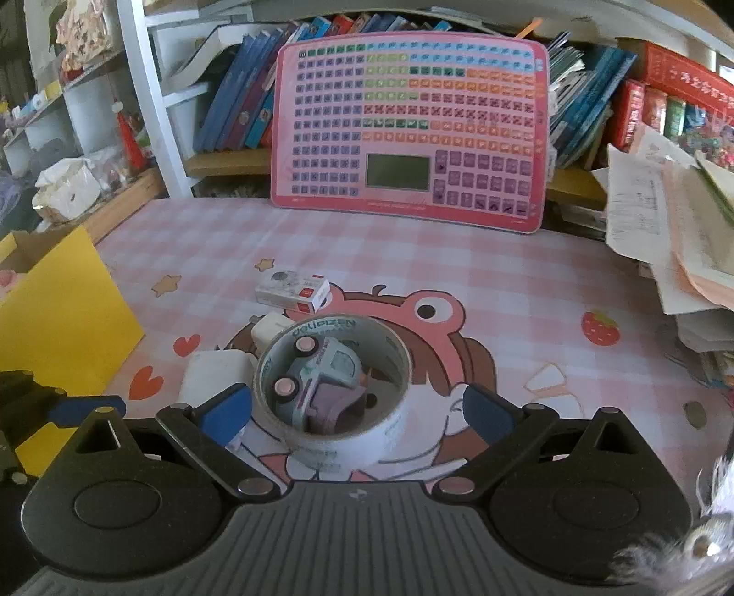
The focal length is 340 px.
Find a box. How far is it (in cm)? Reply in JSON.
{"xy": [291, 290], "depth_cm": 27.1}
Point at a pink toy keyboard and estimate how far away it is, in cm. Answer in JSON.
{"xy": [429, 125], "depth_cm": 32.1}
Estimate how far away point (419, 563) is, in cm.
3.8
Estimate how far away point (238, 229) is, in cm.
38.5
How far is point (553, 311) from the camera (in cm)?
24.8
